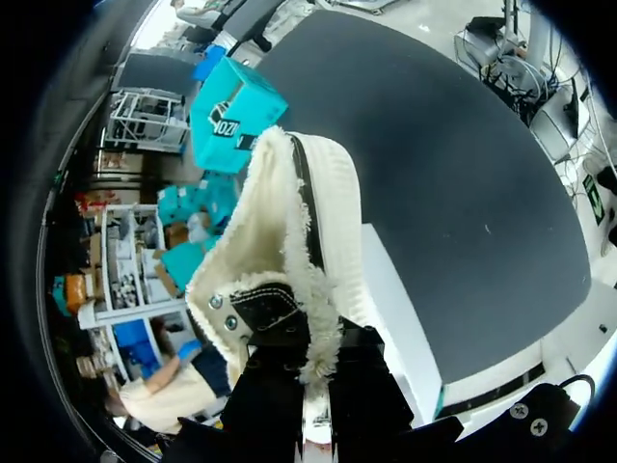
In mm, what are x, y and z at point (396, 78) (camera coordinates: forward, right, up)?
(312, 175, 340)

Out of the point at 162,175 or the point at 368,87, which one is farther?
the point at 162,175

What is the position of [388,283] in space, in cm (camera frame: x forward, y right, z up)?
(29.6, 11.3, -7.0)

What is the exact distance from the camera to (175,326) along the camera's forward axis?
1.57 m

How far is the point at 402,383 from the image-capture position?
0.21 meters

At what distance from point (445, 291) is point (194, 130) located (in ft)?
2.84

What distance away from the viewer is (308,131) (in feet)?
1.50

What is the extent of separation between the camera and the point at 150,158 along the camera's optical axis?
2636mm

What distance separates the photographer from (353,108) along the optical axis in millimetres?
381

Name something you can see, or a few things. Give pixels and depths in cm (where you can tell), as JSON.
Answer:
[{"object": "shoe", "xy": [308, 222]}, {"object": "white shoebox", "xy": [395, 309], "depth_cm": 27.2}]

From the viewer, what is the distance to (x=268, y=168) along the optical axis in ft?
0.40

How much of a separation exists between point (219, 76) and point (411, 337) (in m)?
1.01

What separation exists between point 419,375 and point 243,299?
29.9 centimetres

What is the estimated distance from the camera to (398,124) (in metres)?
0.33

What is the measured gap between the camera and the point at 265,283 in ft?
0.33

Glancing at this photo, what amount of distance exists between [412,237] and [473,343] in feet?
0.80

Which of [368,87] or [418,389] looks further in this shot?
[368,87]

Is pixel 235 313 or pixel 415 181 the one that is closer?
pixel 235 313
